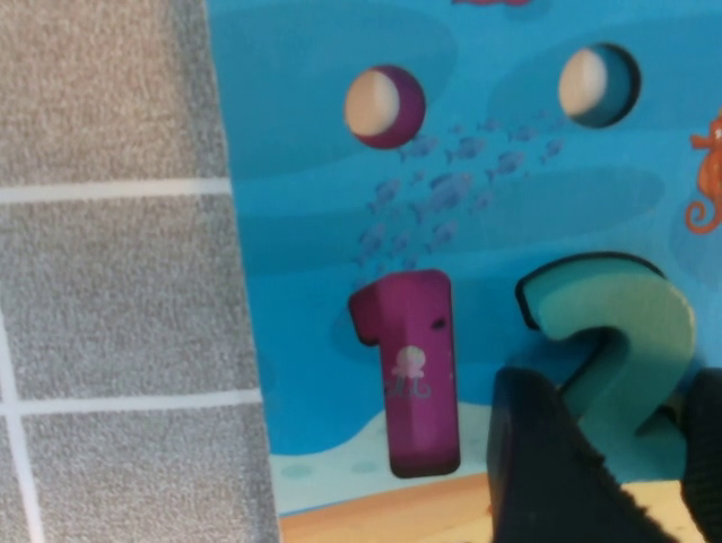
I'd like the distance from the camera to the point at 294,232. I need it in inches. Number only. 4.5
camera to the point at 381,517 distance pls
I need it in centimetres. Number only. 13.0
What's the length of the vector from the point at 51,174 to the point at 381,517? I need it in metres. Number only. 0.086
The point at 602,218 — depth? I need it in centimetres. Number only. 11.5
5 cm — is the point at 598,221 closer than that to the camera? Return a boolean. false
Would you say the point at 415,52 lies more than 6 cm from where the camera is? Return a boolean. true
